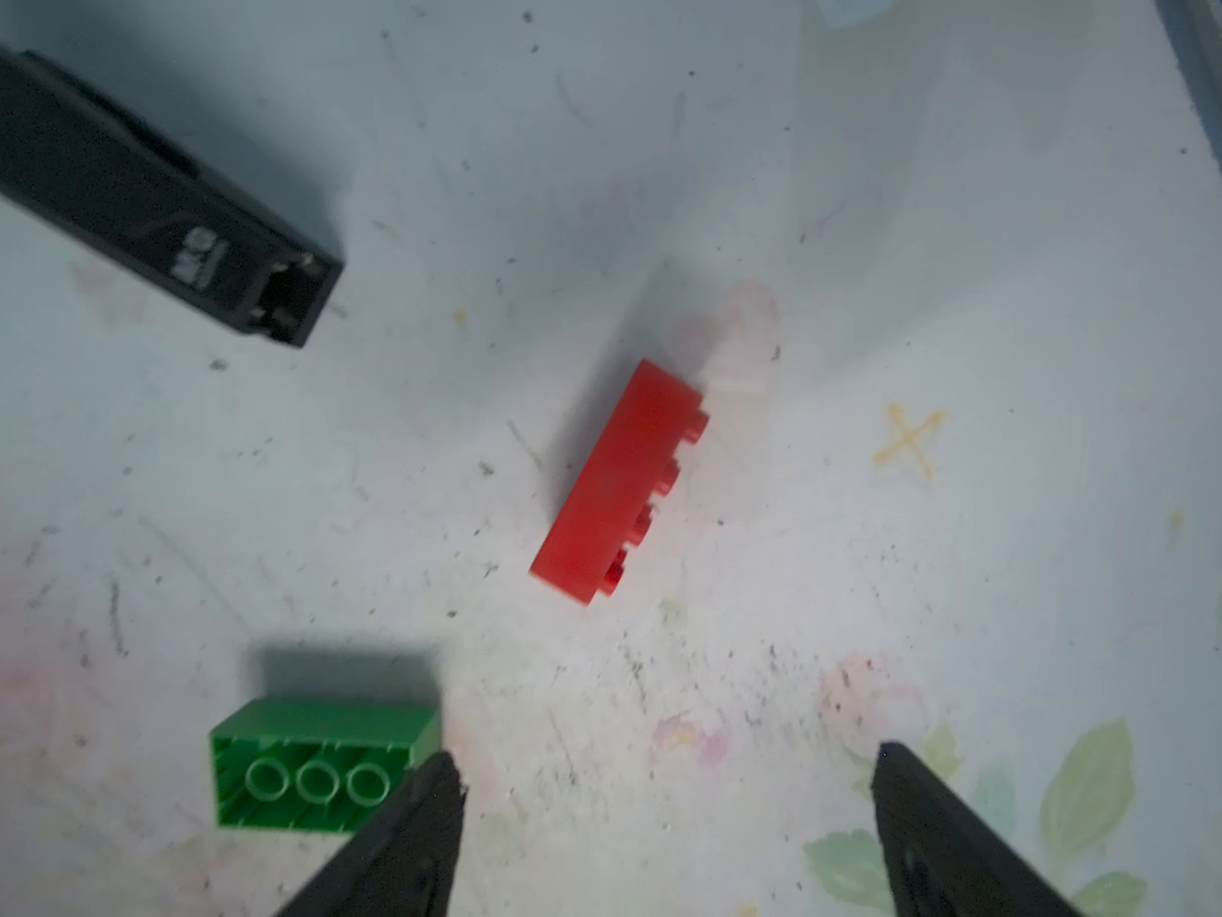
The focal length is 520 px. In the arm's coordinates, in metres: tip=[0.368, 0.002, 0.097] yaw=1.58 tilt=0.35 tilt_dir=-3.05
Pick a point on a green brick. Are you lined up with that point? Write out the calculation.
Green brick: pixel (308, 759)
Where the gripper would land: (665, 599)
Offset right in the picture ≈ -0.116 m
Offset up in the picture ≈ -0.045 m
Picture right, in the arm's axes = (cos(yaw), sin(yaw)) = (cos(1.58), sin(1.58)) = (-0.009, 1.000)
Picture up, in the arm's axes = (-sin(yaw), cos(yaw)) = (-1.000, -0.009)
Move = offset right · picture right + offset up · picture up = -0.116 · (-0.009, 1.000) + (-0.045) · (-1.000, -0.009) = (0.046, -0.116) m
Target = tip + move = (0.368, 0.002) + (0.046, -0.116) = (0.414, -0.114) m
Distance to move = √(0.046² + (-0.116)²) = 0.125 m
Lined up (within 0.02 m)? 0.125 ≥ 0.02, so no
